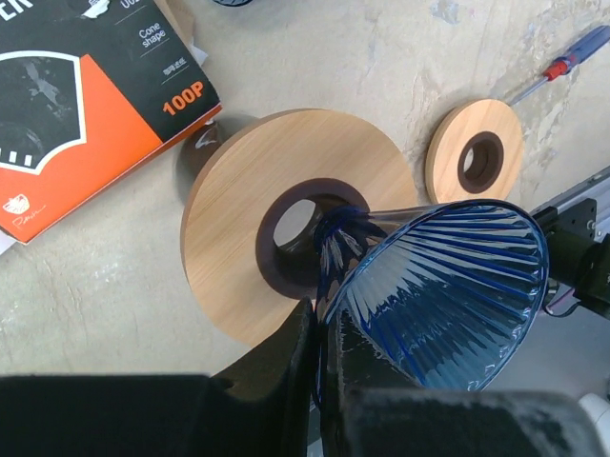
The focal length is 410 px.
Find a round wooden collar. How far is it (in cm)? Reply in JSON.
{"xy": [313, 154], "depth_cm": 17.7}
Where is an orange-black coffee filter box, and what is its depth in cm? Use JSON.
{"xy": [76, 90], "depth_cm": 20.0}
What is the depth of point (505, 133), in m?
0.402
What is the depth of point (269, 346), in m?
0.094
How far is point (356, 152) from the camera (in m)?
0.188
